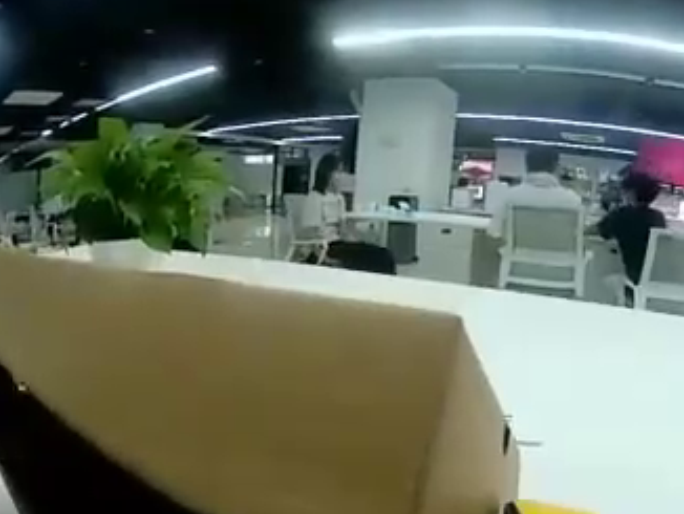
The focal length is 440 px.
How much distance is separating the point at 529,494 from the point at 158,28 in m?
4.516

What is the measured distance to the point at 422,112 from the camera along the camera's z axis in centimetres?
451.3

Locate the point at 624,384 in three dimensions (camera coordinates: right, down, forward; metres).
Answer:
(0.321, 0.147, 0.417)

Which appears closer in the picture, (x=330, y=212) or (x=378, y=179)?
(x=330, y=212)

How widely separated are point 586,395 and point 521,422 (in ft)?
0.356

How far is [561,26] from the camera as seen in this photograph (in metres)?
2.937

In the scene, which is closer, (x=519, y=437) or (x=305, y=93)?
(x=519, y=437)

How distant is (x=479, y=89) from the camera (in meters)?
4.438

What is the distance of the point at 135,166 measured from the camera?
650 mm

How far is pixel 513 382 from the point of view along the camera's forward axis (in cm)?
44.4

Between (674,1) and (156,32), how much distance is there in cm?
433.2

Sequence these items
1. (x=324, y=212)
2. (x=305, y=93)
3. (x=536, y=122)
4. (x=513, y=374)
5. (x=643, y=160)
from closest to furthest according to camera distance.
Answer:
(x=513, y=374) → (x=643, y=160) → (x=324, y=212) → (x=536, y=122) → (x=305, y=93)

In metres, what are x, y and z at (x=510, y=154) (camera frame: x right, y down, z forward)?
(1.748, -1.137, 4.383)

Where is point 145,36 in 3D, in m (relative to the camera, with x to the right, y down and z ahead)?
(-2.088, -2.161, 3.692)

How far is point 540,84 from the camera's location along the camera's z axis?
4.122 metres

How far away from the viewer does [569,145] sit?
4.082 m

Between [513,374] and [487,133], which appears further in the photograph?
[487,133]

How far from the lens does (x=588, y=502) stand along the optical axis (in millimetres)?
234

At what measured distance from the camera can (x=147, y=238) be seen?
0.664m

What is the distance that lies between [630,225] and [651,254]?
29.1 centimetres

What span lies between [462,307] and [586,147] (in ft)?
13.661

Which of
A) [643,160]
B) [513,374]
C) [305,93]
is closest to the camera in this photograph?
[513,374]

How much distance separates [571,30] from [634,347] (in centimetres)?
344.7
